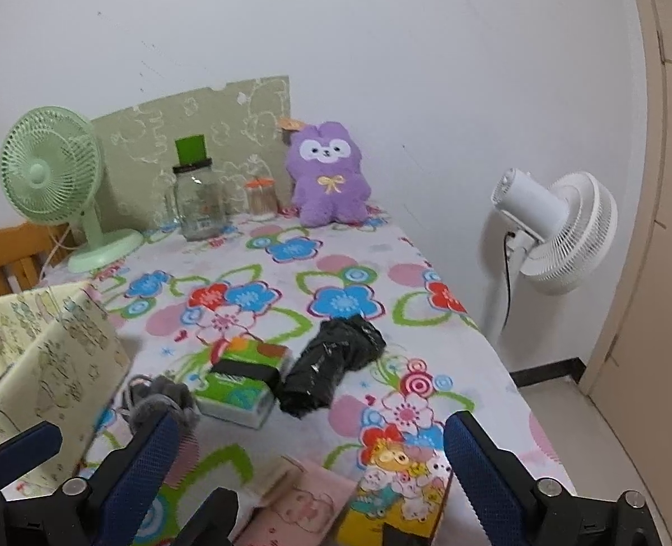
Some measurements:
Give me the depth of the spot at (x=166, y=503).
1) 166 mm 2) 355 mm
1)
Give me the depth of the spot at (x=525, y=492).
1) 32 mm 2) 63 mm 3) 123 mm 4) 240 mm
2)
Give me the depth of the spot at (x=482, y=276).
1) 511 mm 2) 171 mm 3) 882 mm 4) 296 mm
3)
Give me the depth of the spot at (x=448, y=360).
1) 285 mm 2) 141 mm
1)
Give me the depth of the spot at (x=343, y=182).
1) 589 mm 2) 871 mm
1)
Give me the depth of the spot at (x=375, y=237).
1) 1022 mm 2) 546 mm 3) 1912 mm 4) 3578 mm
2)
